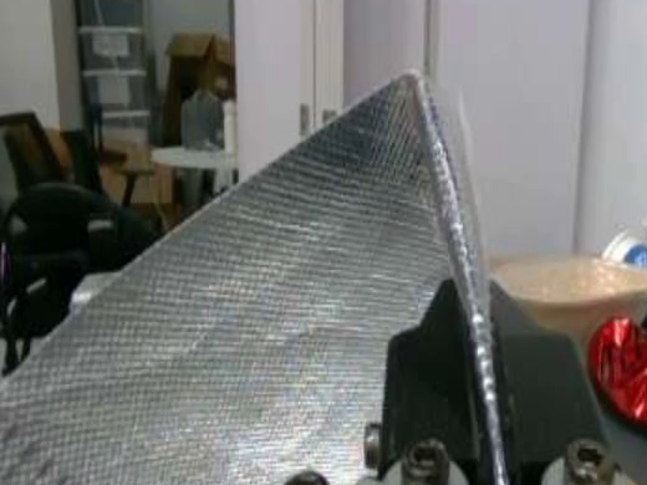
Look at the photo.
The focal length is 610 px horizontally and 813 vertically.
Operator: Pixel (590, 172) vs pixel (297, 98): how much deeper into the scene is the first?
Robot: roughly 0.27 m
Operator: Tell me the distance from the viewpoint to the foil wall seen at (232, 342).
Robot: roughly 0.18 m
Operator: If you stretched a string from the foil wall seen at (232, 342) straight to pixel (66, 117), how long would it be?
Robot: roughly 3.30 m
Operator: At what distance from the camera does pixel (235, 282) appear?
Robot: roughly 0.18 m
Operator: If I'm looking through this camera, how far away is pixel (66, 117)?
Robot: roughly 3.22 m
Operator: How far from the camera would you say pixel (159, 77) is?
Robot: roughly 4.08 m
Operator: Tell me if pixel (331, 29) is beyond 2 m from the camera.
Robot: no
Operator: please estimate depth for pixel (130, 34)
Robot: roughly 3.60 m
